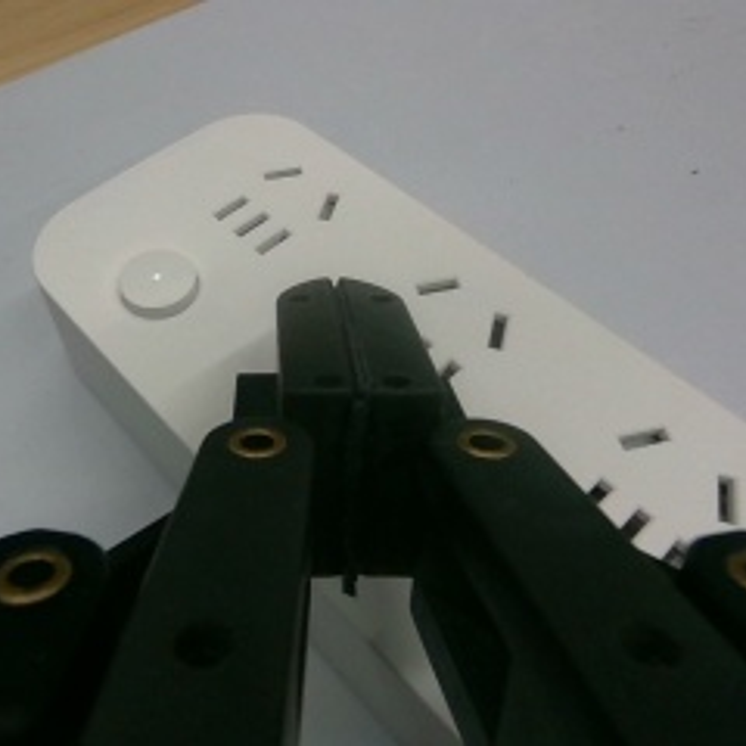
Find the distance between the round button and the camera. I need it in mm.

122

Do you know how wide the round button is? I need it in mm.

14

